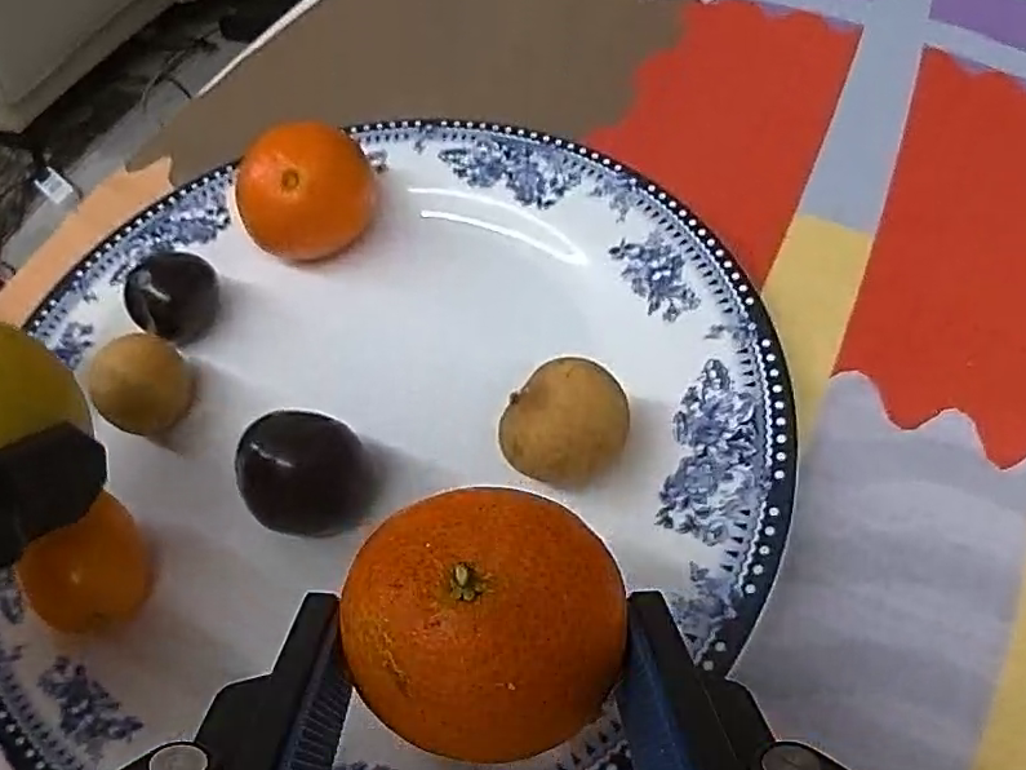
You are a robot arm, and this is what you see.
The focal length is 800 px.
1. what is distance of the blue-and-white plate to the camera
[A] 0.216m
[B] 0.616m
[C] 0.435m
[D] 0.307m
[A]
2. Quick check: width of the small orange at <301, 184>?
[A] 0.040m
[B] 0.068m
[A]
